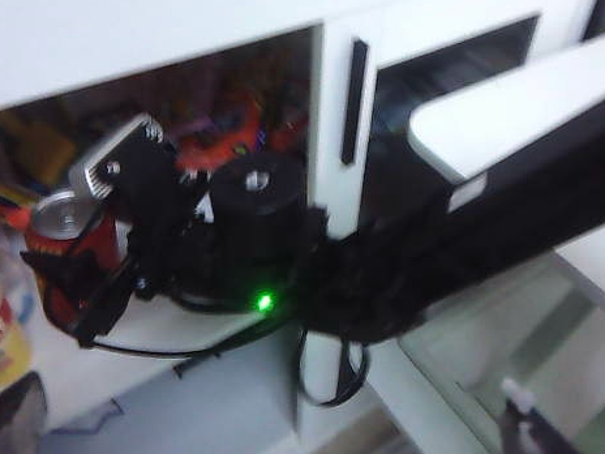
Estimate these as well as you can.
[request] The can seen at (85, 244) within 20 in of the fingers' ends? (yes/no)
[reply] Yes
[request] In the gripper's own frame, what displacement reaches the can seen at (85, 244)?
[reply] Left by 6.7 in, down by 7.0 in and forward by 11.1 in
